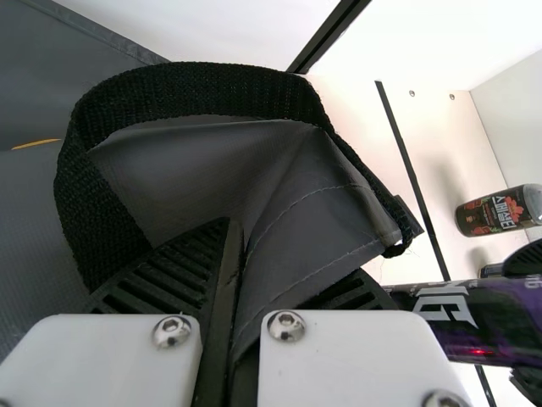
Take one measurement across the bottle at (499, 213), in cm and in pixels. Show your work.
Physical size ~ 6.4 cm
Opposite edges: (496, 192), (503, 231)
Size in pixels = sqrt((503 - 496)**2 + (231 - 192)**2) = 40 px
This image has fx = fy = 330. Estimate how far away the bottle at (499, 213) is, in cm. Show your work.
Distance = focal length * physical size / size in pixels = 330 * 6.4 / 40 = 52.8 cm
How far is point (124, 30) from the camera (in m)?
0.34
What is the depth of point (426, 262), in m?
0.52
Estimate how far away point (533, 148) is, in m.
0.66
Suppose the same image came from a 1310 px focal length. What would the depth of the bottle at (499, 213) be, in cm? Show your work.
Distance = focal length * physical size / size in pixels = 1310 * 6.4 / 40 = 209.6 cm
